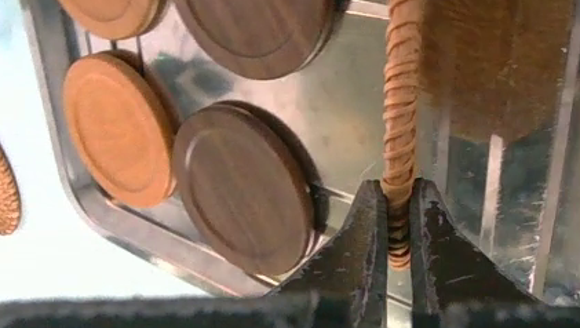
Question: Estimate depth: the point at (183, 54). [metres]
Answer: The point at (183, 54) sits about 0.299 metres away.

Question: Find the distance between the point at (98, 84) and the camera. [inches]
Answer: About 13.5 inches.

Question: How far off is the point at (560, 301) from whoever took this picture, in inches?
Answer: 8.2 inches from the camera.

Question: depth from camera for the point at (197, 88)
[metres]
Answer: 0.301 metres from the camera.

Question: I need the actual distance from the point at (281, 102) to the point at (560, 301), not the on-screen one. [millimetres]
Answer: Roughly 141 millimetres.

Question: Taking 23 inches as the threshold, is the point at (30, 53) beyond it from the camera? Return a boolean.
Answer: False

